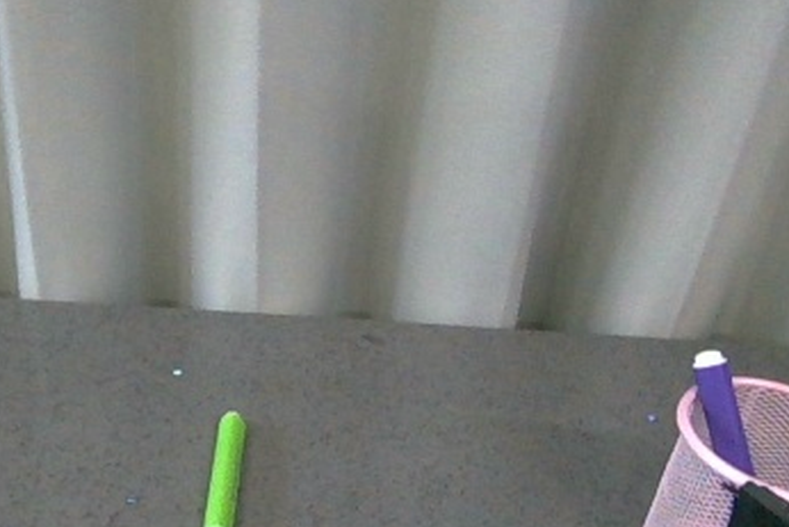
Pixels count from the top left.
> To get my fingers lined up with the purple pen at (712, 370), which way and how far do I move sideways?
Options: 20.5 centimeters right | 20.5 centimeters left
20.5 centimeters right
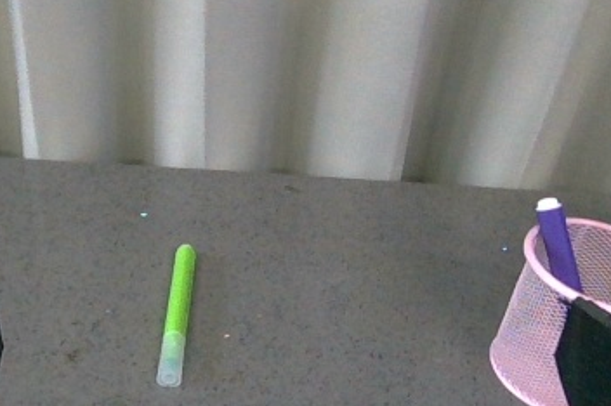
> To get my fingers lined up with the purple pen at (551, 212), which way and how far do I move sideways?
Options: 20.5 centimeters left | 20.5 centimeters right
20.5 centimeters right
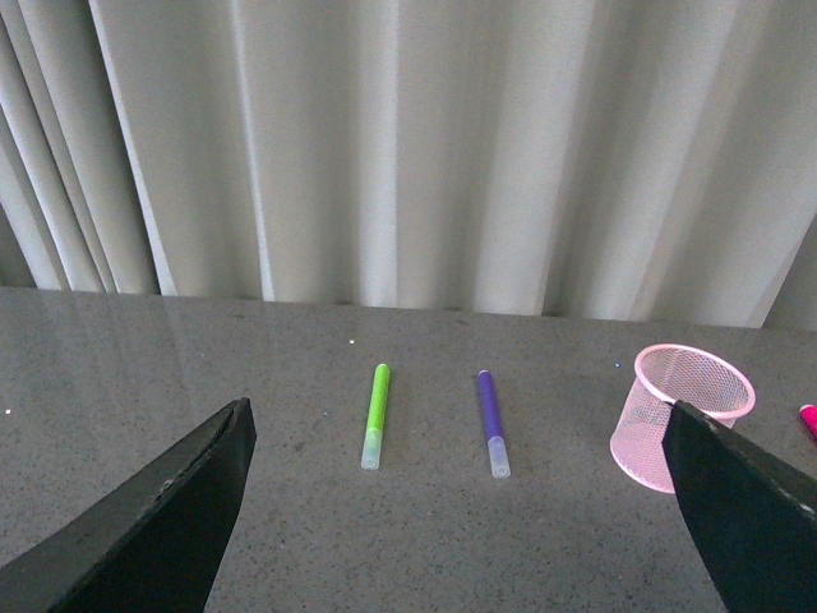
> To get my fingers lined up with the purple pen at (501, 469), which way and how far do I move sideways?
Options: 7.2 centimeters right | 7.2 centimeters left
7.2 centimeters right
